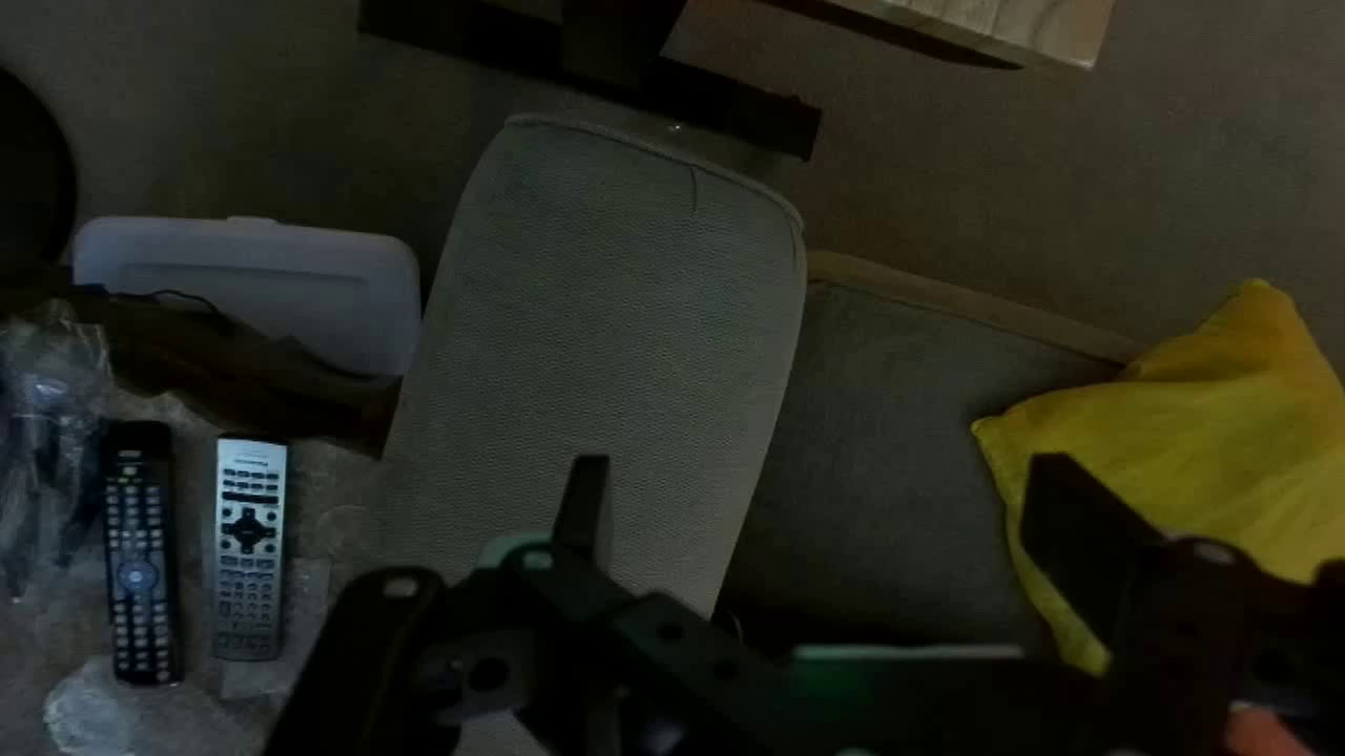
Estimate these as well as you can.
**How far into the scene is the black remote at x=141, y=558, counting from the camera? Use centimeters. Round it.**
59

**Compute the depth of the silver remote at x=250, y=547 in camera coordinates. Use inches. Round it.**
24

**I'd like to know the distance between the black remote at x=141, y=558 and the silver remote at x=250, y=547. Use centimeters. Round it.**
8

